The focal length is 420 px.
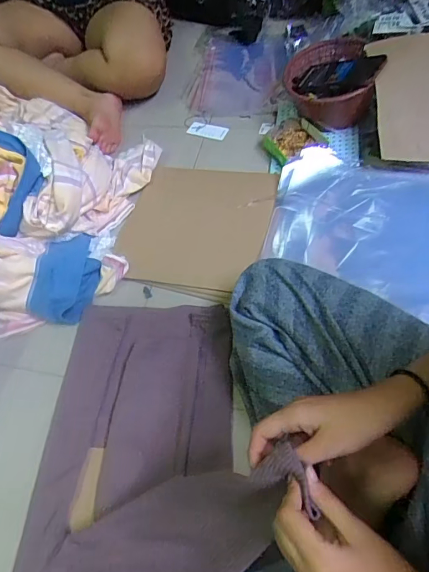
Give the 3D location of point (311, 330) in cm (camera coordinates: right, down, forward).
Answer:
(11.6, 5.3, 49.9)

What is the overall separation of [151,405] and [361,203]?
478 mm

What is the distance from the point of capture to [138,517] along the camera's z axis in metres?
0.48

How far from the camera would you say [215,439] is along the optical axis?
558 millimetres

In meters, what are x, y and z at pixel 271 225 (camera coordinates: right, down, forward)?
(0.102, -0.108, 0.747)

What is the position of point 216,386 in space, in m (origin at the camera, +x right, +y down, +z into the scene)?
(0.003, 0.145, 0.601)

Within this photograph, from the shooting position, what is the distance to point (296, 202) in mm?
732

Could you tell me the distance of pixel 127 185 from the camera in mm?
819

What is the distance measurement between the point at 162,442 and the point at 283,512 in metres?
0.28

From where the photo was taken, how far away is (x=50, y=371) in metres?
0.66

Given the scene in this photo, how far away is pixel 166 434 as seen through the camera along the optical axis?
0.56 meters

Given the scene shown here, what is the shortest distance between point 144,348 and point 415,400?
0.41 m

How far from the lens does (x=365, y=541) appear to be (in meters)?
0.29

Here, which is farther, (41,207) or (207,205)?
(207,205)

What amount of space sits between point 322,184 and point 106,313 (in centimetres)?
43.6

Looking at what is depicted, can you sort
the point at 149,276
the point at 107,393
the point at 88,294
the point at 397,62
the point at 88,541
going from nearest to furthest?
1. the point at 88,541
2. the point at 107,393
3. the point at 88,294
4. the point at 397,62
5. the point at 149,276

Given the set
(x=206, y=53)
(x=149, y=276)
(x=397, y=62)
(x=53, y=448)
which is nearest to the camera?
(x=53, y=448)

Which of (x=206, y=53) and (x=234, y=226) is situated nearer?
(x=234, y=226)

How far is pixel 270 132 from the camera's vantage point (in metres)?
0.88

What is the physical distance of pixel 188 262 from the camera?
3.137 feet

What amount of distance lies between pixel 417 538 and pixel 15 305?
62.6cm

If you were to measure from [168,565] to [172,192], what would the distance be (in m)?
0.62

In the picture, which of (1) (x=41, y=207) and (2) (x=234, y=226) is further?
(2) (x=234, y=226)
